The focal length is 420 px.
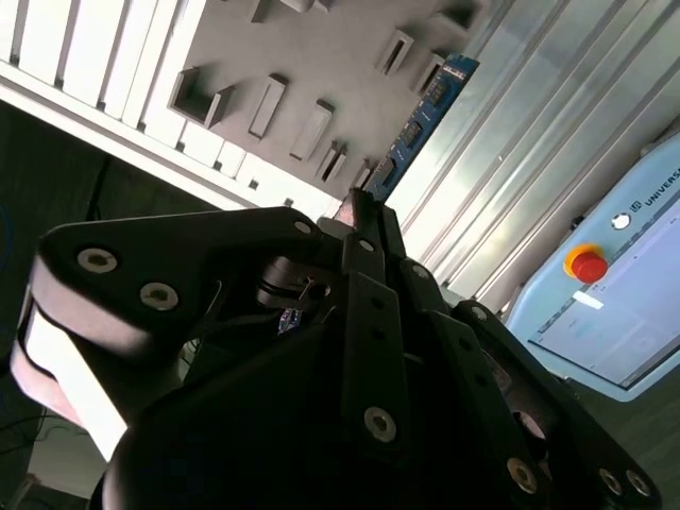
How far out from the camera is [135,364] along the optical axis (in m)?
0.072

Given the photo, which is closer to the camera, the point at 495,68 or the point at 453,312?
the point at 453,312

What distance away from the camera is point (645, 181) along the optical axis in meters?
0.370

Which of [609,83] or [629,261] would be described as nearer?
[609,83]

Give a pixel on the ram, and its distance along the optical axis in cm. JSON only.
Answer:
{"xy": [427, 114], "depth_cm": 16.6}

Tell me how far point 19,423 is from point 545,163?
1.945m

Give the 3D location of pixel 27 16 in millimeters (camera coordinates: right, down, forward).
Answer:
(-269, -203, 361)

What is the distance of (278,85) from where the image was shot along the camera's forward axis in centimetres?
36.2

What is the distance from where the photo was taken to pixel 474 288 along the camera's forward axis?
1.565 ft

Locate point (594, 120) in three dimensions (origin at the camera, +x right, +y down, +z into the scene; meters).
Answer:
(0.237, -0.121, 0.386)

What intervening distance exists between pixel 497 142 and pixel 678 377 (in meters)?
1.842

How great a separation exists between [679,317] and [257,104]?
0.492 meters

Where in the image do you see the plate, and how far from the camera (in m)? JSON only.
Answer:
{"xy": [318, 54], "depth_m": 0.360}

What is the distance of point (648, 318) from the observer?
0.451 meters

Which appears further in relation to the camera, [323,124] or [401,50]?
[323,124]

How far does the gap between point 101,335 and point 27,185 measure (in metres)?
1.624

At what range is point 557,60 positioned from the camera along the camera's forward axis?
0.362 m

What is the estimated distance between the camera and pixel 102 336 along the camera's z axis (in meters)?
0.070

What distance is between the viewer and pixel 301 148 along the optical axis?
1.288 feet
